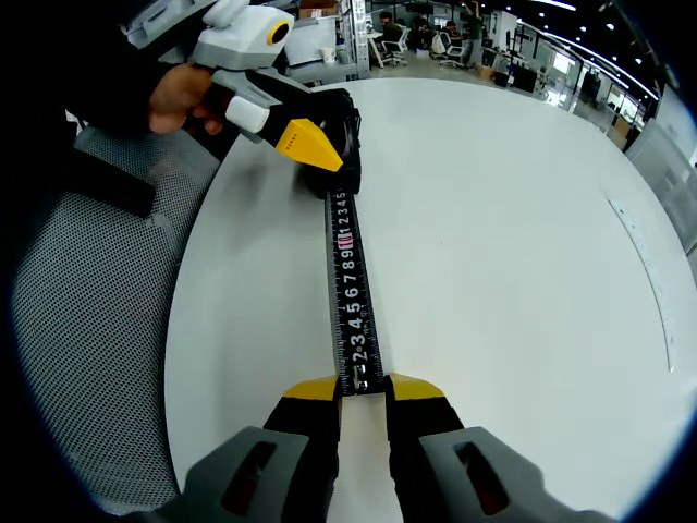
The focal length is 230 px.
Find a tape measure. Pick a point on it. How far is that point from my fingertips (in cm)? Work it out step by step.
Where the fingertips would meet: pixel (364, 373), depth ≈ 12.5 cm
Tape measure: pixel (356, 349), depth ≈ 12.5 cm
Forward = object depth − fingertip depth = 12.5 − 12.5 = 0.0 cm
Right of the fingertips ≈ -0.4 cm
Down from the fingertips ≈ -1.6 cm
Total distance = √(forward² + right² + down²) = √(0.0² + (-0.4)² + (-1.6)²) = 1.6 cm
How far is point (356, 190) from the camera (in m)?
0.191
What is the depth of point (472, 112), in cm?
29.7
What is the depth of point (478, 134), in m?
0.255
